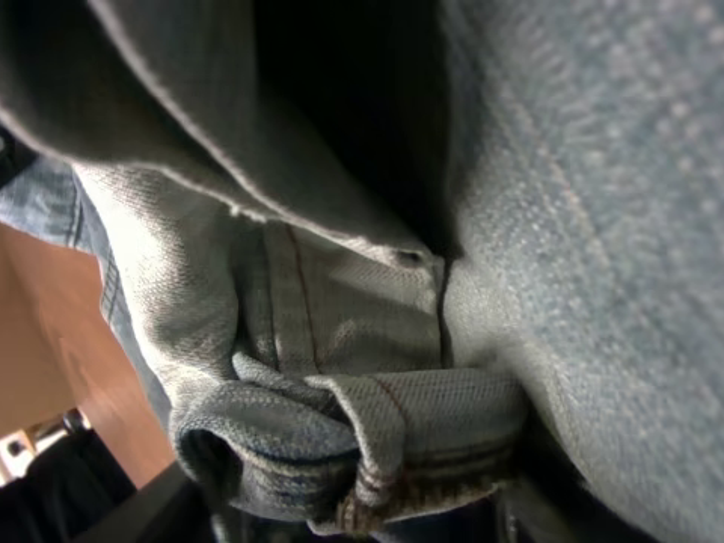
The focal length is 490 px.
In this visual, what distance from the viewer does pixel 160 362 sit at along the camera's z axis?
0.308ft

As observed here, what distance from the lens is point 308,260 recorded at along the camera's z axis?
95 millimetres

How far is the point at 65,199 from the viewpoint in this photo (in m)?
0.204

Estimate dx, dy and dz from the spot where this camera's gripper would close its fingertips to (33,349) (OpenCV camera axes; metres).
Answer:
(-0.458, 0.074, 0.590)

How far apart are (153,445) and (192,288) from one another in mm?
365

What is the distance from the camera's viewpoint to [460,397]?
0.254ft

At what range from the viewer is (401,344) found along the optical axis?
0.305 ft

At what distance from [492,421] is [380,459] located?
0.065 ft

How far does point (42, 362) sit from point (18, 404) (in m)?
0.063

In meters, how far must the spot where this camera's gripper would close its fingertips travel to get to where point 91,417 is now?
0.659

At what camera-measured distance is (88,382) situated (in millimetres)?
526

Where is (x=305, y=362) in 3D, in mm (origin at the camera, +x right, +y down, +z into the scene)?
(-10, 17, 91)

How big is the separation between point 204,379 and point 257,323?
14 millimetres

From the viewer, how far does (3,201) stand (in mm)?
201

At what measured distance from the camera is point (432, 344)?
9.3 cm

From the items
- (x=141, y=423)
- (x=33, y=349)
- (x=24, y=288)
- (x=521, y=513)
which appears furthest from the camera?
(x=33, y=349)

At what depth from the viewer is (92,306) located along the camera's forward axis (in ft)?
1.153

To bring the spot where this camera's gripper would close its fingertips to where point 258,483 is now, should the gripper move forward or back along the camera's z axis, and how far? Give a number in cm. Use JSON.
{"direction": "back", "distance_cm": 1.8}

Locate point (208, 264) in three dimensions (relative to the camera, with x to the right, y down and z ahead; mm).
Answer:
(-28, -1, 90)

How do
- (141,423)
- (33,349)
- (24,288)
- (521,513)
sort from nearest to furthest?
(521,513), (141,423), (24,288), (33,349)

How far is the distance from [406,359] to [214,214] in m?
0.044

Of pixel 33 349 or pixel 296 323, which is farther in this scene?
pixel 33 349

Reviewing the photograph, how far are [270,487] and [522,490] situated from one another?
0.039 m

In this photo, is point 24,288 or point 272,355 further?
point 24,288

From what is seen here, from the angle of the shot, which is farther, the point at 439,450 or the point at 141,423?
the point at 141,423

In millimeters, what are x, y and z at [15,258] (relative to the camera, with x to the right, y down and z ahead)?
(-404, -15, 575)

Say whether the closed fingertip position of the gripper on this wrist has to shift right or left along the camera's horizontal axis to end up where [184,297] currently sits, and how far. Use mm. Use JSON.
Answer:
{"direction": "left", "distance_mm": 34}
